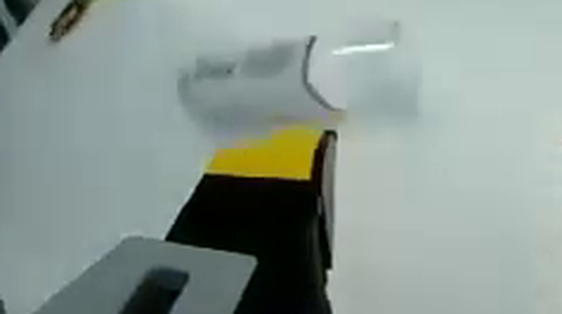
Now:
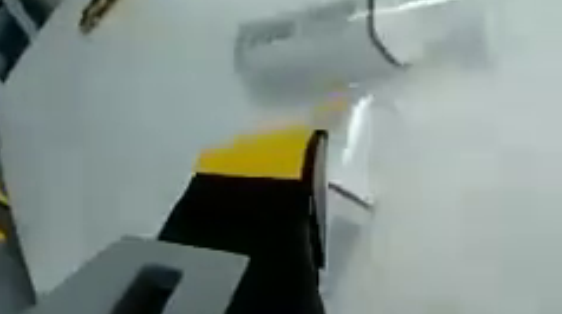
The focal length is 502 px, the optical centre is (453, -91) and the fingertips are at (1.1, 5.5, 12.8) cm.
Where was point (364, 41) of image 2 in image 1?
[299, 86]
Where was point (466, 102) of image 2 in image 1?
[408, 147]
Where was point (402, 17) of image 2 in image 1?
[338, 63]
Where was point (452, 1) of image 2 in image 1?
[387, 50]
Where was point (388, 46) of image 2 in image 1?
[322, 92]
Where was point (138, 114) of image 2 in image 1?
[96, 134]
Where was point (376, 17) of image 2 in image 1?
[311, 63]
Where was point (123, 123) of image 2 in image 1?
[83, 142]
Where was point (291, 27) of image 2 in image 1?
[232, 65]
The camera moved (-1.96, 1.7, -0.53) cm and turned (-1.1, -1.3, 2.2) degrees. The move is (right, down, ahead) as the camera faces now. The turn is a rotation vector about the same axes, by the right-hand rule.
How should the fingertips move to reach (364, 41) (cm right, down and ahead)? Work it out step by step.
In image 1: (299, 86)
Lens distortion: too large to triangulate
Depth ≈ 19.6 cm
Right of the camera ≈ -3.6 cm
Down from the camera ≈ 5.3 cm
From the fingertips = (right, down, depth) - fingertips = (-3.6, 5.3, 19.6) - (1.1, 5.5, 12.8) = (-4.7, -0.2, 6.8) cm
Between the fingers? no
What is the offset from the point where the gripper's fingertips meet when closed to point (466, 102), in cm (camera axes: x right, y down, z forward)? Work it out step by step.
In image 1: (408, 147)
Lens distortion: too large to triangulate
Depth ≈ 18.8 cm
Right of the camera ≈ 0.5 cm
Down from the camera ≈ 7.6 cm
From the fingertips = (right, down, depth) - fingertips = (0.5, 7.6, 18.8) - (1.1, 5.5, 12.8) = (-0.6, 2.1, 6.0) cm
Between the fingers? no
